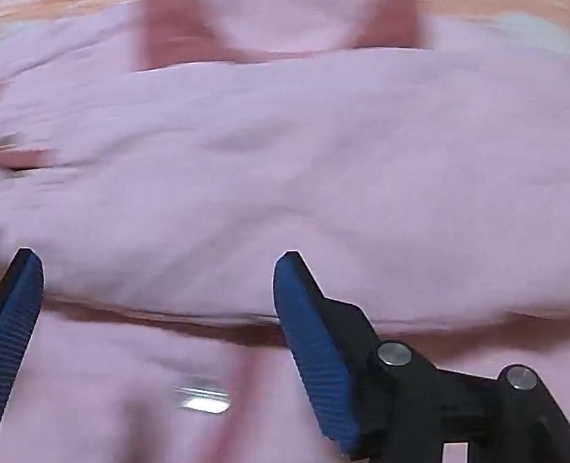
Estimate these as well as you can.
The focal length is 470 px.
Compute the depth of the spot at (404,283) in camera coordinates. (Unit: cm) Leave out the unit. 16.1
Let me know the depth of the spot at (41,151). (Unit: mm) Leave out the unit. 214
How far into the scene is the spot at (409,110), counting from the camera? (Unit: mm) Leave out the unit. 200
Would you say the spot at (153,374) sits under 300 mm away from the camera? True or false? True
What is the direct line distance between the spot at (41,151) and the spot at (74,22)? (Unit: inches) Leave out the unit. 8.1
